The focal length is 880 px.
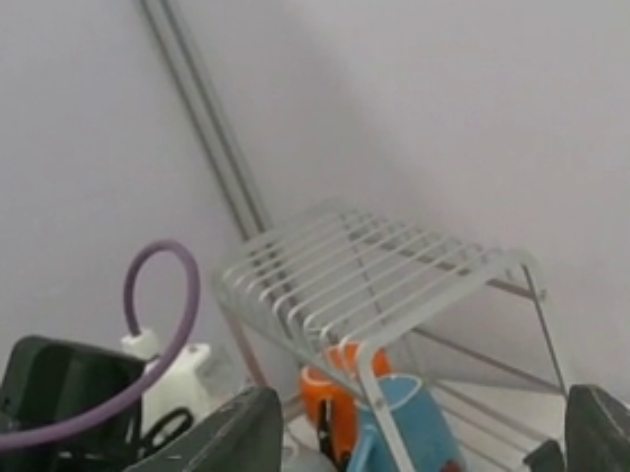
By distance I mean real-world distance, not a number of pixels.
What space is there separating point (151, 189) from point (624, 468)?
0.90 m

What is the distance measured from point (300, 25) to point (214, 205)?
0.826 feet

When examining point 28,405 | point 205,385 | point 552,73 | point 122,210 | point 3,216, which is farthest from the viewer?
point 122,210

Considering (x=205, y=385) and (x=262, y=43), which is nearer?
(x=205, y=385)

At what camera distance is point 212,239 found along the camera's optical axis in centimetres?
102.1

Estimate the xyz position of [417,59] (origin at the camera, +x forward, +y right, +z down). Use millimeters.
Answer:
(784, 92, -155)

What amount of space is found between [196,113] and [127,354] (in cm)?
50.2

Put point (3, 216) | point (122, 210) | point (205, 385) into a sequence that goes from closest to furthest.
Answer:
point (205, 385) < point (3, 216) < point (122, 210)

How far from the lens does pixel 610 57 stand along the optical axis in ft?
2.14

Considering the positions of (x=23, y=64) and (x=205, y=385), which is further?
(x=23, y=64)

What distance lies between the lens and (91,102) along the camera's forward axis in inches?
36.61

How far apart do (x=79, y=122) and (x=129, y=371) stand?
46.3 cm

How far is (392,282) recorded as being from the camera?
2.723ft

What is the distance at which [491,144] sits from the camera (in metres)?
0.77

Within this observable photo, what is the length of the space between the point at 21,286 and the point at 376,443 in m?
0.40

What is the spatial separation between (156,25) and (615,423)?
90.9cm

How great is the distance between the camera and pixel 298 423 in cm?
88.4

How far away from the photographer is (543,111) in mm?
718

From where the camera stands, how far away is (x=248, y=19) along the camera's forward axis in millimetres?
908

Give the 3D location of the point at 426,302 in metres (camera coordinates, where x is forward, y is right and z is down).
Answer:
(0.585, 0.075, 0.044)

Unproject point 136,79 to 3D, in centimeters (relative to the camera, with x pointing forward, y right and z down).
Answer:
(96.2, -18.2, -16.1)

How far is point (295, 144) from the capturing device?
3.121 feet

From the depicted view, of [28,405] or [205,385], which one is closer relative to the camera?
[28,405]
